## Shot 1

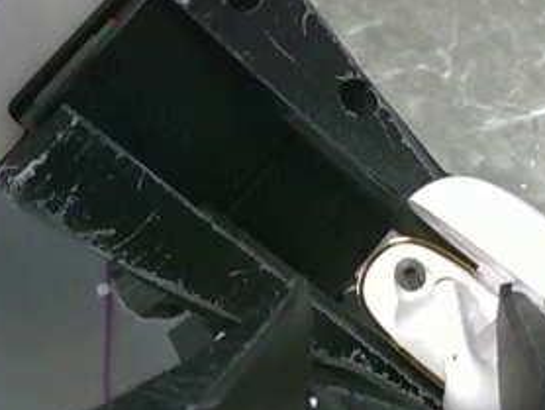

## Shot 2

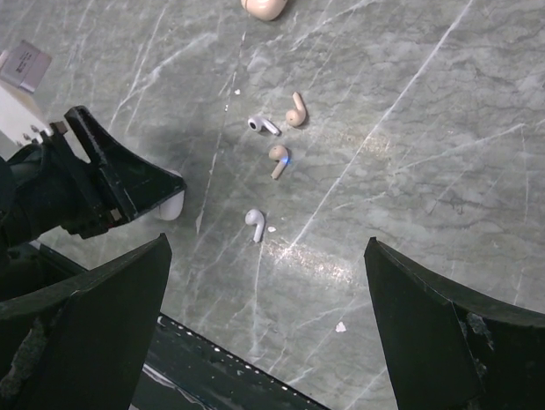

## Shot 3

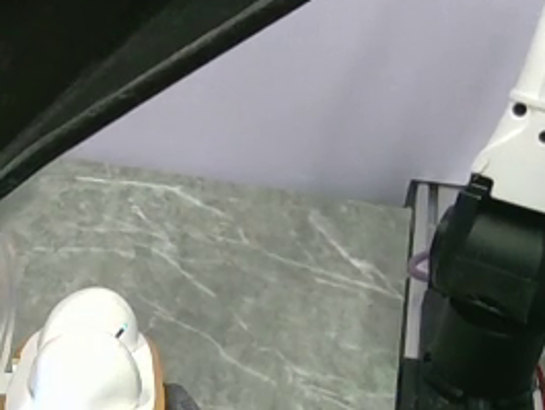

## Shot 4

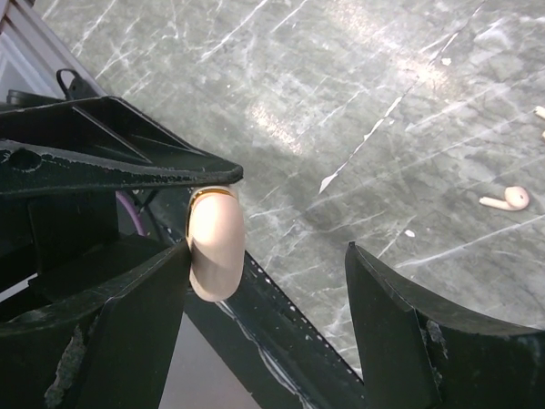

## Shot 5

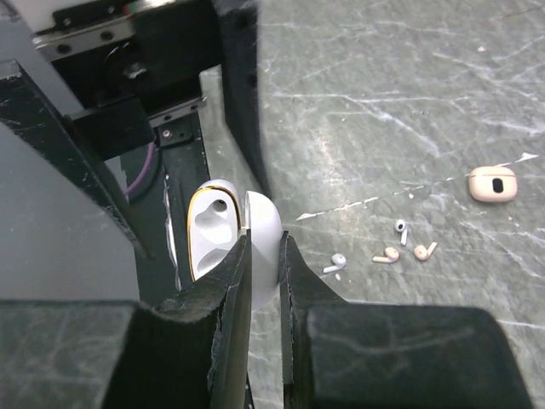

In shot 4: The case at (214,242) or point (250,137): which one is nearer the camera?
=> The case at (214,242).
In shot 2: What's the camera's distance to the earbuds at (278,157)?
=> Around 0.317 meters.
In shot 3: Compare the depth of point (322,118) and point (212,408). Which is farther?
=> Point (322,118).
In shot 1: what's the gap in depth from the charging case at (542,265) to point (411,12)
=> Around 0.379 meters.
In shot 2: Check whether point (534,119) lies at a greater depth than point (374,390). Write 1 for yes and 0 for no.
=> 0
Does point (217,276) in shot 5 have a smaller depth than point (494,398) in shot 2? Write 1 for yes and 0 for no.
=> 0
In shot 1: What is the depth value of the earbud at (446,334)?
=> Around 0.155 meters.
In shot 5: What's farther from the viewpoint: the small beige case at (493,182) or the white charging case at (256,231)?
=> The small beige case.
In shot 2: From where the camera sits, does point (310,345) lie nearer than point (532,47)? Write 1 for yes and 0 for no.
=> 0
